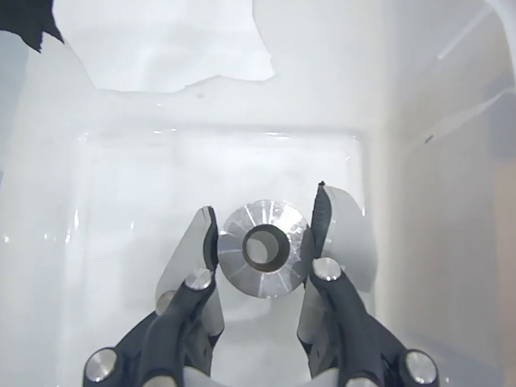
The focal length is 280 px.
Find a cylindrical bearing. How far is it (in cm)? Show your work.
Location: (266, 244)
Endpoints: (265, 199), (265, 297)
Span in the image = 297 - 199 = 98 px
Physical span: about 3.7 cm
Distance from the camera = focal length * physical span / span in the image = 280 * 3.7 / 98 = 10.6 cm
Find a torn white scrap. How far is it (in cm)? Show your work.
Location: (153, 39)
Endpoints: (63, 35), (262, 41)
Span in the image = sqrt((262 - 63)^2 + (41 - 35)^2) = 199 px
Physical span: about 6.9 cm
Distance from the camera = focal length * physical span / span in the image = 280 * 6.9 / 199 = 9.7 cm
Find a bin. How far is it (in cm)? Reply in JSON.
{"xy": [409, 92], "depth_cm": 12.0}
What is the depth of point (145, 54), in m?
0.103
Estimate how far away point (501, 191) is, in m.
0.078
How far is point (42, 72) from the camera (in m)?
0.109
